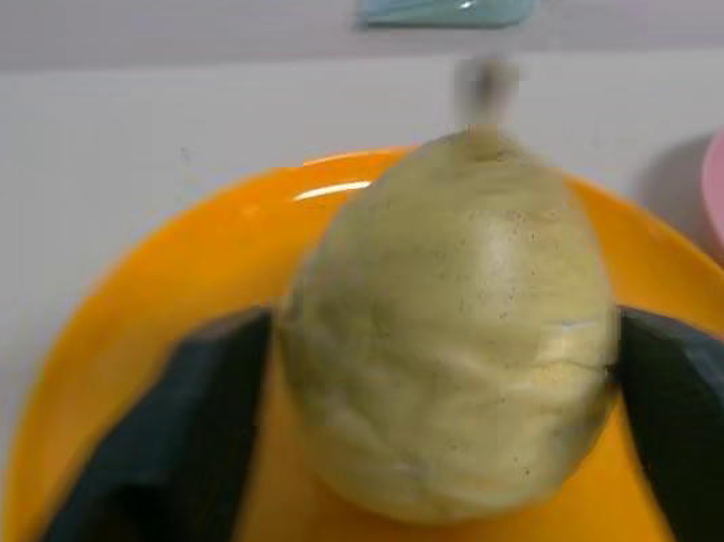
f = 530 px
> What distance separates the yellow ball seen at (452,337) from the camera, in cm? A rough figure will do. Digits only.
8
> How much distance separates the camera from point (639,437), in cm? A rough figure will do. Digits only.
8
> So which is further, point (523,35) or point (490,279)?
point (523,35)
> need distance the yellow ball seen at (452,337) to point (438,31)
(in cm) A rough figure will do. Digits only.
33
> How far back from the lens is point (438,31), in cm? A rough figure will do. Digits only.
36
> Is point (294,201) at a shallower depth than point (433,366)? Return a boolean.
False
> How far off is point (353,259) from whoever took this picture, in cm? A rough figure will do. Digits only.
9
